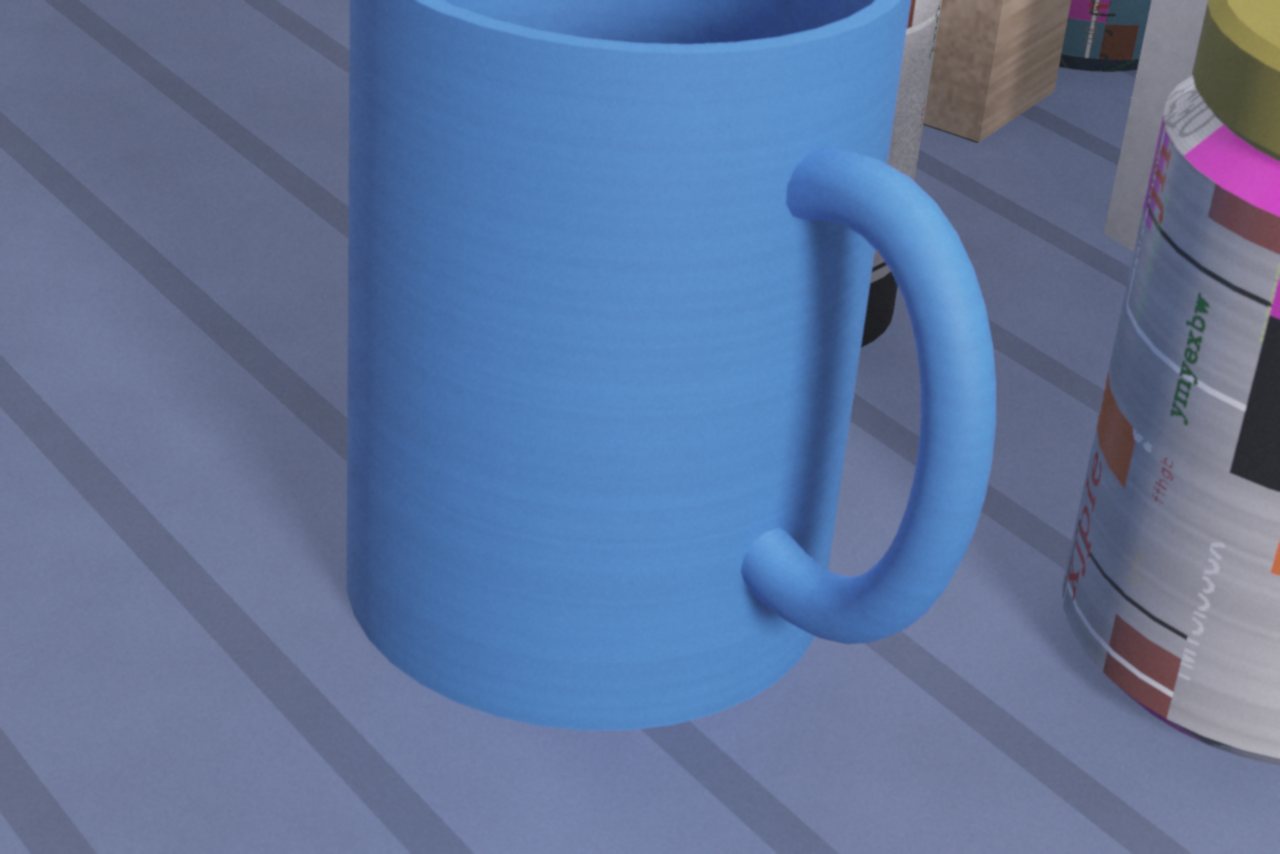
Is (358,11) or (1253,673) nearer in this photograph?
(358,11)

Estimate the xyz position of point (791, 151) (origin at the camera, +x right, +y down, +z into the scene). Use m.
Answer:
(0.020, -0.037, 0.305)

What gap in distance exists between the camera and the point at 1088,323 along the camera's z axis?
47.3 centimetres

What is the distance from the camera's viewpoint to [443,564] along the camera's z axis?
341mm

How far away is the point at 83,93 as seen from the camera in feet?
1.747

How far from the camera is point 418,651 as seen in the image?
35.3cm

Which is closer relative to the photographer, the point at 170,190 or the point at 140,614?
the point at 140,614

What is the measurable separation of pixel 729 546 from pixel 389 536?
53mm

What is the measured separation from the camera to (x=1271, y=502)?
326mm

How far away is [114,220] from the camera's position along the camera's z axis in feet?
1.574

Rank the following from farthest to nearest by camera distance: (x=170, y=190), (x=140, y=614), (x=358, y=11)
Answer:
1. (x=170, y=190)
2. (x=140, y=614)
3. (x=358, y=11)

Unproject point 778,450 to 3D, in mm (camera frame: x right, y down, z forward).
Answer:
(20, 3, 333)

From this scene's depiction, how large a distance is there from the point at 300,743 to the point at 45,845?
0.135 feet

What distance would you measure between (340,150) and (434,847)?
0.231 m

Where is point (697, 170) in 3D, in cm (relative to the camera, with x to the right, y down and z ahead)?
(0.8, -3.4, 30.0)

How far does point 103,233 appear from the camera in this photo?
474 millimetres

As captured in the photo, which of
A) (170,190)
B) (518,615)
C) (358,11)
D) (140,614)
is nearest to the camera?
(358,11)

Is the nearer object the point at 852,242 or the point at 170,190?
the point at 852,242

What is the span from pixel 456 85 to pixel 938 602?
13.6cm

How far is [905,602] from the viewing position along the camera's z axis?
317mm

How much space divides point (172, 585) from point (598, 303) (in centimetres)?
10.5

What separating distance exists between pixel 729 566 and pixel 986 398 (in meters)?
0.058

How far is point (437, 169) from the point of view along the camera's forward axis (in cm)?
30.8
